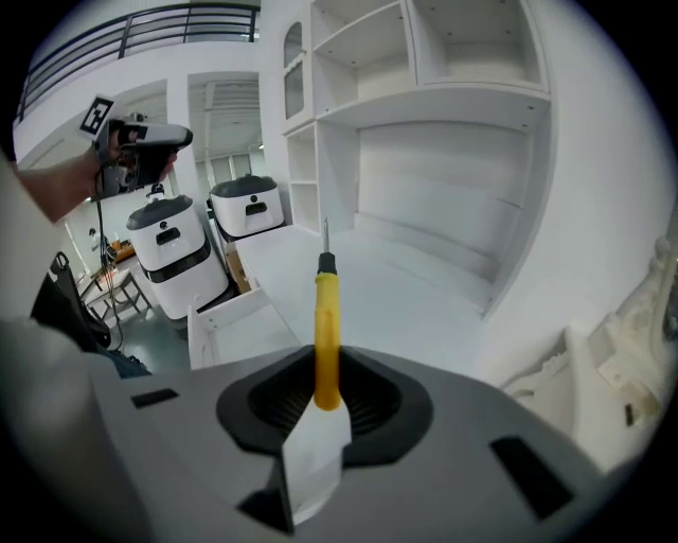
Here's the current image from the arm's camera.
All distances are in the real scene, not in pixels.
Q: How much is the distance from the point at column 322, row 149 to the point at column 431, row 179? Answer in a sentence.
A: The real-world distance between the point at column 322, row 149 and the point at column 431, row 179 is approximately 44.6cm.
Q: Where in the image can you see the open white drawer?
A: column 228, row 319
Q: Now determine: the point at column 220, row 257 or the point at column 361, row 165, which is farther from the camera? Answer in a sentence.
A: Out of the point at column 220, row 257 and the point at column 361, row 165, the one further from the camera is the point at column 220, row 257.
